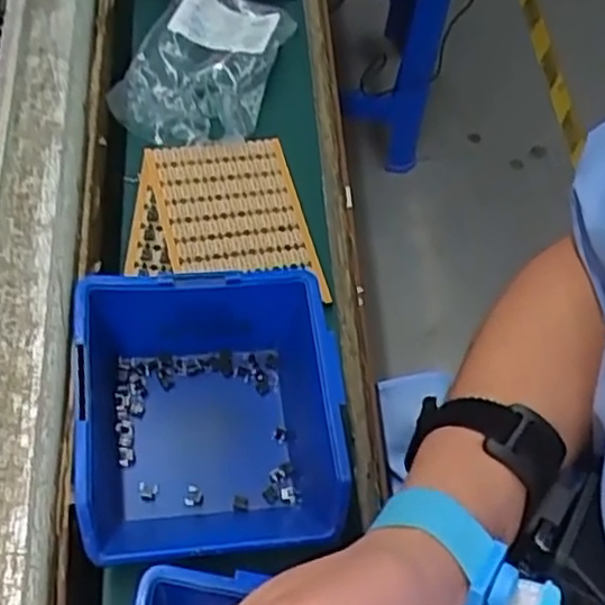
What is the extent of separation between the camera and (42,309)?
370mm

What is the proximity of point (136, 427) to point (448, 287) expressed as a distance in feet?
3.656

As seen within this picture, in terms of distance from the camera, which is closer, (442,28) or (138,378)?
(138,378)

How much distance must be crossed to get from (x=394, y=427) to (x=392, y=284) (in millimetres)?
925

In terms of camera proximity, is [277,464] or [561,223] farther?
[561,223]

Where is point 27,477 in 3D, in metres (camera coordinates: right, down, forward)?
(-0.116, 0.074, 0.329)

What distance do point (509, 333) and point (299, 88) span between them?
26.1 centimetres

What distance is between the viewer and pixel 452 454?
32.3cm

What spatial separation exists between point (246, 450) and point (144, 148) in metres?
0.204

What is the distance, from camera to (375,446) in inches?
15.91

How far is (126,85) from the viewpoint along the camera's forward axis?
1.716 ft

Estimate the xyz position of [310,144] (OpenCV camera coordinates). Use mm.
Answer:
(5, -108, 543)

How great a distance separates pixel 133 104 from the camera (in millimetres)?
513

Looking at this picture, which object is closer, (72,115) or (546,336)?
(546,336)

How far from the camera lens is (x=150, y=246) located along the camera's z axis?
467 millimetres

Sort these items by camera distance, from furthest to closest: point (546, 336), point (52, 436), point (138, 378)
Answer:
point (138, 378)
point (546, 336)
point (52, 436)

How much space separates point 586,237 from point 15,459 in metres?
0.283

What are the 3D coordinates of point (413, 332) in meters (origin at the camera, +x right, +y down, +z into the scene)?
(0.203, 0.056, 1.438)

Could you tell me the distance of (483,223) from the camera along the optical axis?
5.036ft

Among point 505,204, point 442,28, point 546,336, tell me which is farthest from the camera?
point 505,204

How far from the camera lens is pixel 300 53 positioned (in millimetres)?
585

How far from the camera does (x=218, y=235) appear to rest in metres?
0.475

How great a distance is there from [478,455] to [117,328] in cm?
19.7
